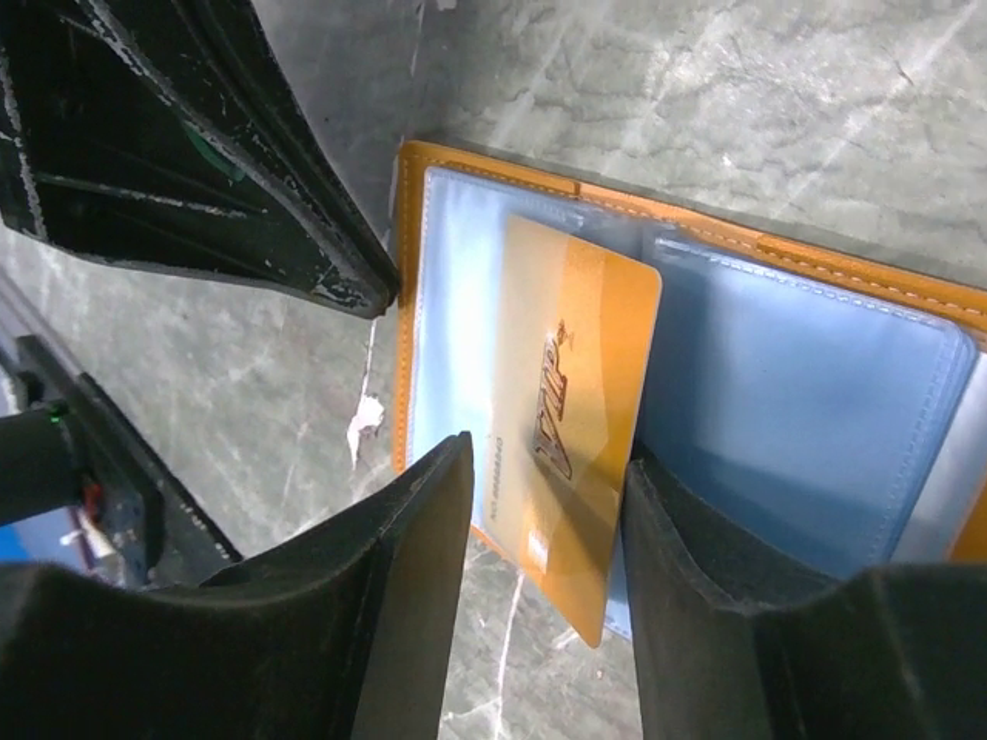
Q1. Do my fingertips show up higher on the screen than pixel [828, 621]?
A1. Yes.

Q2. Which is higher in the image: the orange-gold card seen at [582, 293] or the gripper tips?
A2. In the image, the orange-gold card seen at [582, 293] appears higher than the gripper tips.

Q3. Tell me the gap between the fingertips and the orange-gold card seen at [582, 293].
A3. Estimated at 0.037 m.

